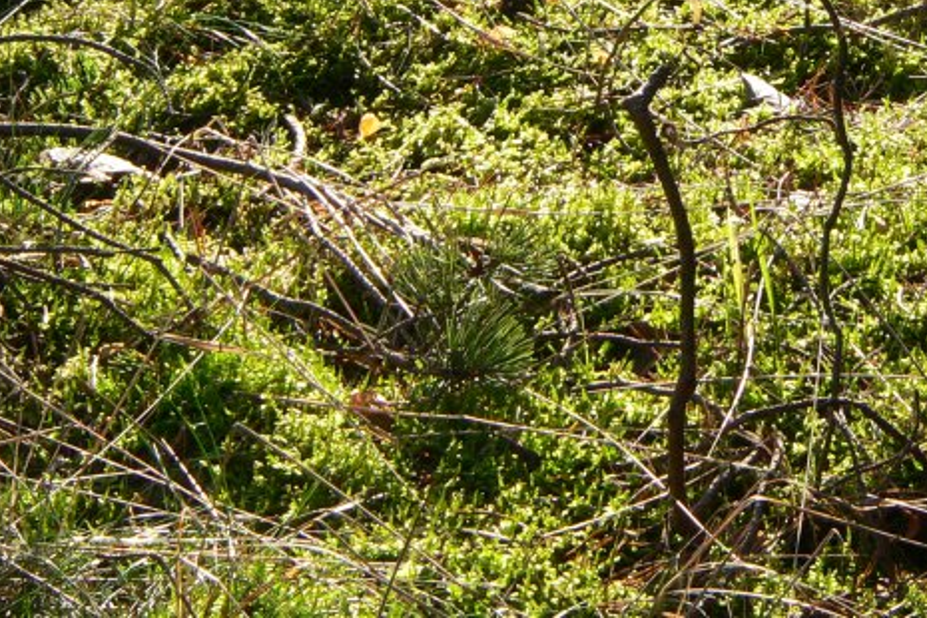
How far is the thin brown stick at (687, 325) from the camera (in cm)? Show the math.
Edge pixels: (644, 81), (693, 527)
Physical span ≈ 29.6 cm
Apparent span = √((693 - 644)² + (527 - 81)²) = 449 px
Focal length ≈ 4990 px
Distance from the camera = focal length · physical span / apparent span = 4990 · 29.6 / 449 = 329.0 cm
